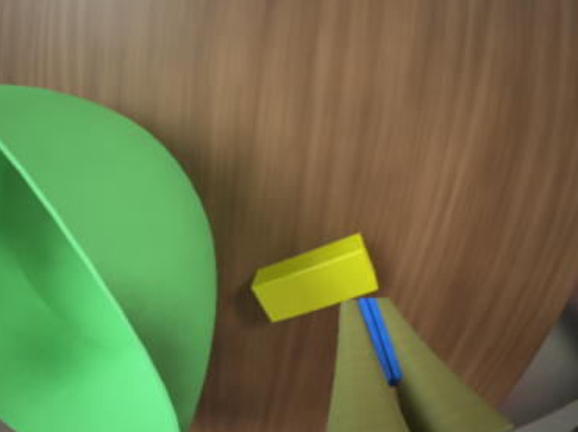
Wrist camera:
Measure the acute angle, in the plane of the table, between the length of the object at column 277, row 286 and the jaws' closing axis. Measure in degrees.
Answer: 27°
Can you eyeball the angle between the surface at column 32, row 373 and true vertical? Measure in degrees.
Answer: 9°
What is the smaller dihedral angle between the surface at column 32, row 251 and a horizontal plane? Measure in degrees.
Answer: 0°
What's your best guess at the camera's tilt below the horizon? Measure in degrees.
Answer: 69°
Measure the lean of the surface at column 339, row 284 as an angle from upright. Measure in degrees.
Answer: 90°
